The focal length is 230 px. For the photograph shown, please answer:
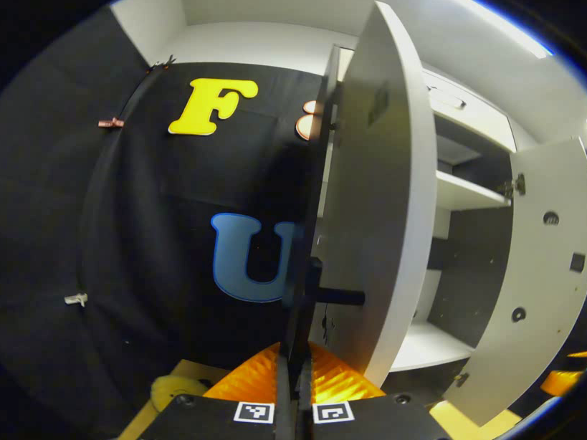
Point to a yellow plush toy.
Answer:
(168, 390)

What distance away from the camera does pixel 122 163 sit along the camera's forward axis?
472 millimetres

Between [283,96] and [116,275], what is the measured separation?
2.245ft

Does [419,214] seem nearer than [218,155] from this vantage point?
Yes

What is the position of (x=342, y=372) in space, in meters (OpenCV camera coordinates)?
(0.024, 0.083, 0.085)

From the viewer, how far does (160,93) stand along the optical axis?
500 mm

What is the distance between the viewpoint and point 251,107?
516mm

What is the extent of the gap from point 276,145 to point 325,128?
39.4 cm

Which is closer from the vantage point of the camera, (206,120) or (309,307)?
(309,307)

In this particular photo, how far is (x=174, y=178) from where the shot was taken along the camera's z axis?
48.2cm

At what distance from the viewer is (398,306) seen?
89mm

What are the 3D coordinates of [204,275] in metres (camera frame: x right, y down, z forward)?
(-0.199, 0.138, 0.469)

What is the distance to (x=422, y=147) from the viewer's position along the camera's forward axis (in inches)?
3.62

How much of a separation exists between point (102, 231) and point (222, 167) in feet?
1.24

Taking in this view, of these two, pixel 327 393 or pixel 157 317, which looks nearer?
pixel 327 393

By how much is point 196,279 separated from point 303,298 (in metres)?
0.43

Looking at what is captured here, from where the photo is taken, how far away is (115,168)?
0.47 m

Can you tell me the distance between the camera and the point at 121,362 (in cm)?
40.9
